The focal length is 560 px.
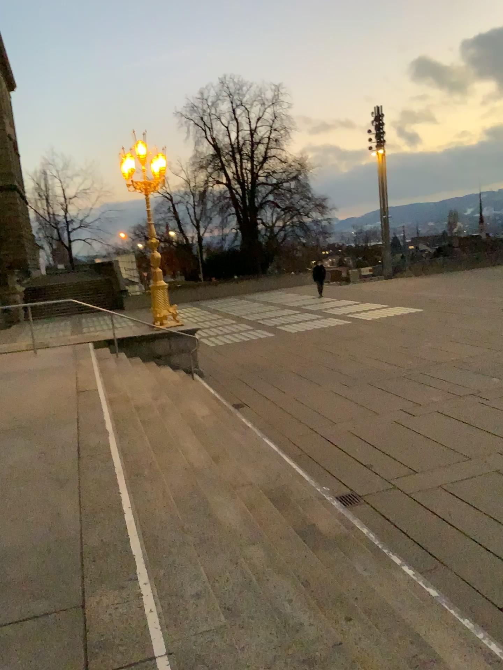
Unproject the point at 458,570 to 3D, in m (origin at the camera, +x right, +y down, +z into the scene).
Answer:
(1.66, 1.94, 4.46)

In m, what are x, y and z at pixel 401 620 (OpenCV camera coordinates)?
(0.93, 1.80, 3.43)

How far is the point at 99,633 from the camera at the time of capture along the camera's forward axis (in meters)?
2.47

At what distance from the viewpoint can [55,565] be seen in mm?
3064

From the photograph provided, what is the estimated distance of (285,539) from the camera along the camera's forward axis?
4199 mm

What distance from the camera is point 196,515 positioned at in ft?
13.2

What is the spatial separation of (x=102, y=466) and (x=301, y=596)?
1.90 metres

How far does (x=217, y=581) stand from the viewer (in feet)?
10.6

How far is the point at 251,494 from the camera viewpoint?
4.89 metres

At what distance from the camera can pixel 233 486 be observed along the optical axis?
4895 mm

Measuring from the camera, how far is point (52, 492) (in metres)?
4.03

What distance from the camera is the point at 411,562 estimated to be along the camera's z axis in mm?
4531

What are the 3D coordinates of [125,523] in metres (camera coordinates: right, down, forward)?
(-0.79, 1.24, 3.52)

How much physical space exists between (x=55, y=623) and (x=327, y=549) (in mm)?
2310
